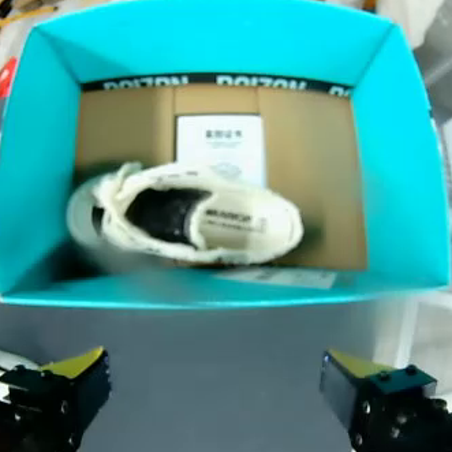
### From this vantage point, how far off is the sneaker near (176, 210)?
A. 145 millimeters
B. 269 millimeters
B

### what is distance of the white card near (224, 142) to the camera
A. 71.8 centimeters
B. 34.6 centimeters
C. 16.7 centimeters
B

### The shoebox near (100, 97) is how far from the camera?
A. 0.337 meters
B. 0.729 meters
A

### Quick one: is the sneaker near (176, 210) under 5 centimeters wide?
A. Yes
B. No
B

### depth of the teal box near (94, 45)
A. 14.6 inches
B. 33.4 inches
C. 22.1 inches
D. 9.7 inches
D

